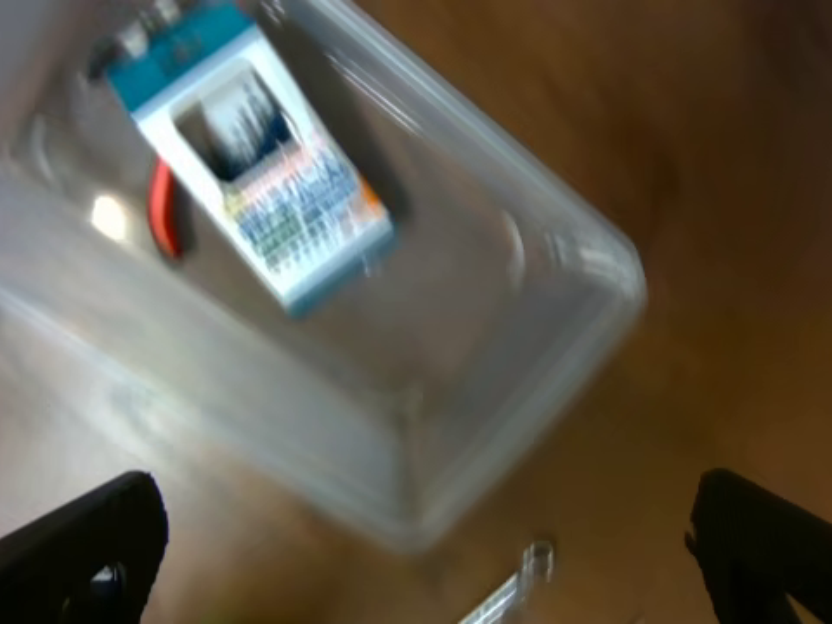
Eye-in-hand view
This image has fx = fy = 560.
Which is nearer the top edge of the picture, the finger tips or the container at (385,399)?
The container at (385,399).
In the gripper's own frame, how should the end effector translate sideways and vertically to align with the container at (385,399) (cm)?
2.3cm to the left, 13.5cm down.
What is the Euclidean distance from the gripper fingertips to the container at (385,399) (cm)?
27.5cm.
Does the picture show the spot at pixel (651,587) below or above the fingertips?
Below.
